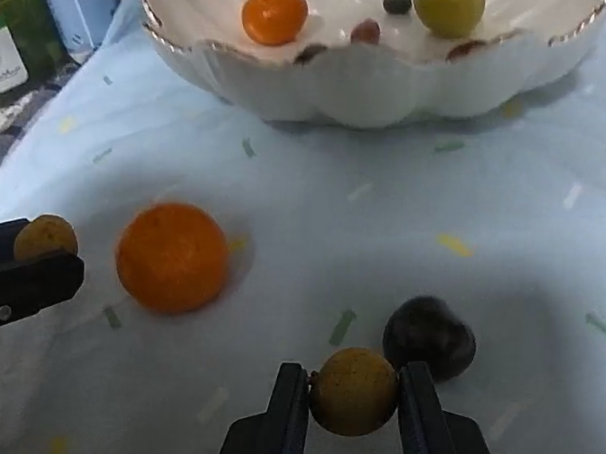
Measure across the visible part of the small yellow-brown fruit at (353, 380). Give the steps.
True size: about 2.1 cm
Edge pixels: (353, 347), (353, 436)
Apparent size = 436 - 347 = 89 px
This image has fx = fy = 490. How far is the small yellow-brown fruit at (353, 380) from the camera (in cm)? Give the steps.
Depth = focal length * true size / apparent size = 490 * 2.1 / 89 = 11.6 cm
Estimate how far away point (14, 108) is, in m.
0.335
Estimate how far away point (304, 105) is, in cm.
21.4
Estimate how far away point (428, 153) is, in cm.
23.4
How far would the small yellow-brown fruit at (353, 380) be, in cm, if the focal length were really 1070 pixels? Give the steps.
Depth = focal length * true size / apparent size = 1070 * 2.1 / 89 = 25.2 cm
